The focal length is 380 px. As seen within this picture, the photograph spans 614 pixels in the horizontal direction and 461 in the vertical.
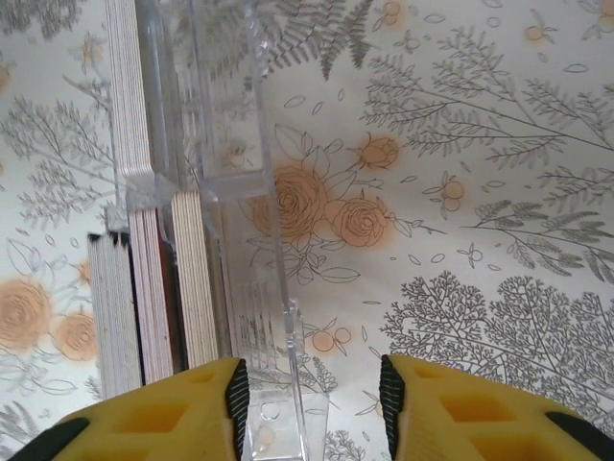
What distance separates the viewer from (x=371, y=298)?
7.92 inches

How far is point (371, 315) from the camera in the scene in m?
0.201

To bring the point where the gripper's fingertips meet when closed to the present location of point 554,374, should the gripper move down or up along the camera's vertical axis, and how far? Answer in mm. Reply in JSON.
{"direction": "down", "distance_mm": 38}

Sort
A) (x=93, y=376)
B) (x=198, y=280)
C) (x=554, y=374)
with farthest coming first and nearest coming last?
(x=93, y=376) → (x=554, y=374) → (x=198, y=280)

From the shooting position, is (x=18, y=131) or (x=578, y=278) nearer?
(x=578, y=278)

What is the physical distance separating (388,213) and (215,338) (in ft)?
0.383

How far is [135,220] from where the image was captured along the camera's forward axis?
0.134 metres

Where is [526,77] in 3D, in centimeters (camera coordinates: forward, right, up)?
(20.3, 11.8, 8.4)

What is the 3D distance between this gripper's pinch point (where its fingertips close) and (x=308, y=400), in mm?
121

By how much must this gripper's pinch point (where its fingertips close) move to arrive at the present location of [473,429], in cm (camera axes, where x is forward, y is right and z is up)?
(-3.5, 2.5, 0.4)

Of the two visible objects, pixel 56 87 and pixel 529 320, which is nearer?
pixel 529 320

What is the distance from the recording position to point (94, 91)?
0.224 meters

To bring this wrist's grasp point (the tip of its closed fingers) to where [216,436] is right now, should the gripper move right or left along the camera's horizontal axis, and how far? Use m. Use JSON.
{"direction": "left", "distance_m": 0.018}

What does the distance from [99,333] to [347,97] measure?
0.170m

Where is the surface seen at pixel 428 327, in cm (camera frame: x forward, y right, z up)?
(19.8, 6.3, -5.1)

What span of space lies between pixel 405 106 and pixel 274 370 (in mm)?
162

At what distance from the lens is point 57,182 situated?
22.2 cm

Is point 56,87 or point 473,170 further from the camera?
point 56,87

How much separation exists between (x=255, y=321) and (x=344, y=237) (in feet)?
0.220

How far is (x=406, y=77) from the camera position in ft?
0.683

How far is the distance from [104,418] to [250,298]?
14.4 centimetres

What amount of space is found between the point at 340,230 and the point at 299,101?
7.7 cm

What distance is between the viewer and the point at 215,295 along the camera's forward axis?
0.422 feet

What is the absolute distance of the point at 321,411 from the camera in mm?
199

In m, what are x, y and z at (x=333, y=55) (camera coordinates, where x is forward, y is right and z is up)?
(0.213, 0.013, 0.100)

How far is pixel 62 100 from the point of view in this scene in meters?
0.225

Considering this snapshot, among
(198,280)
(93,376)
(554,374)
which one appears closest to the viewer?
(198,280)
